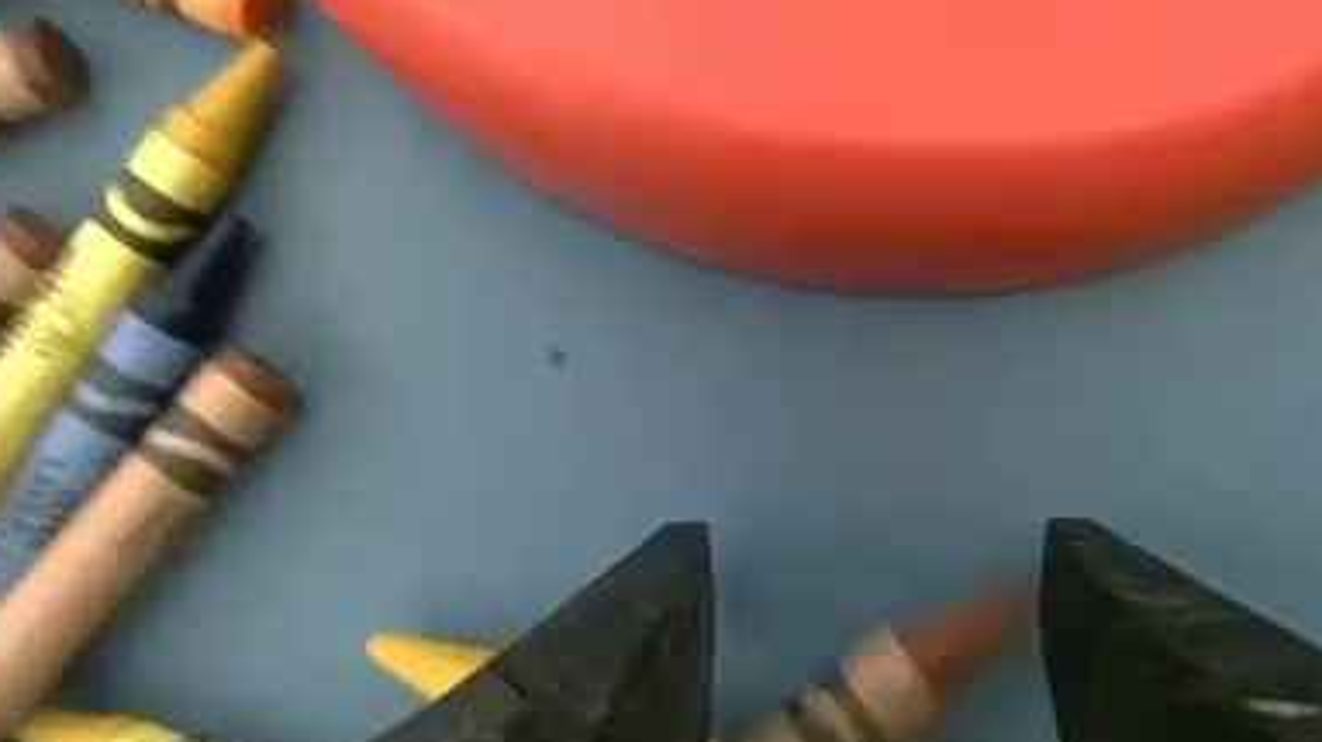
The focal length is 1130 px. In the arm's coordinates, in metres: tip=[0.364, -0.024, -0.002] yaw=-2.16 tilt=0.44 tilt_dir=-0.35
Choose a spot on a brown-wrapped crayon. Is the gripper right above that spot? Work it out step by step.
Brown-wrapped crayon: pixel (864, 705)
Where the gripper would land: (893, 583)
Error right in the picture ≈ -0.002 m
Error up in the picture ≈ -0.011 m
Picture right, in the arm's axes = (cos(yaw), sin(yaw)) = (cos(-2.16), sin(-2.16)) = (-0.556, -0.831)
Picture up, in the arm's axes = (-sin(yaw), cos(yaw)) = (0.831, -0.556)
Move = error right × picture right + error up × picture up = -0.002 × (-0.556, -0.831) + (-0.011) × (0.831, -0.556) = (-0.008, 0.008) m
Goal = tip + move = (0.364, -0.024) + (-0.008, 0.008) = (0.356, -0.016) m
Distance to move = √((-0.008)² + 0.008²) = 0.011 m
Lined up (within 0.02 m)? 0.011 < 0.02, so yes
